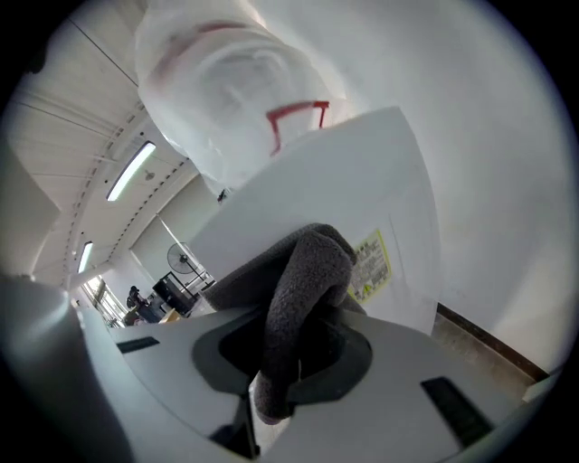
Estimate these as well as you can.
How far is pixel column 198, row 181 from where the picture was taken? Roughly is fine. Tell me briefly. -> Around 3.1 meters.
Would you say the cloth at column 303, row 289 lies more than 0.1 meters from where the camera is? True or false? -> False
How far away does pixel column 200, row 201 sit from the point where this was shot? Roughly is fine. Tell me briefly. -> Approximately 3.2 meters.
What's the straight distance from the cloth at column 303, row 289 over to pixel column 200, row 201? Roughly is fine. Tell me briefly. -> Roughly 4.0 meters in a straight line.
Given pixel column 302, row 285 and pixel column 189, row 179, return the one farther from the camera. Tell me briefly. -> The more distant is pixel column 189, row 179.
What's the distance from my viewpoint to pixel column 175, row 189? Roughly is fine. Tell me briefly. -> Depth: 2.9 meters.
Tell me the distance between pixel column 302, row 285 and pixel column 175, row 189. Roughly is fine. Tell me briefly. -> Looks like 4.3 meters.
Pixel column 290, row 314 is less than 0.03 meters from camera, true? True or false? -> False
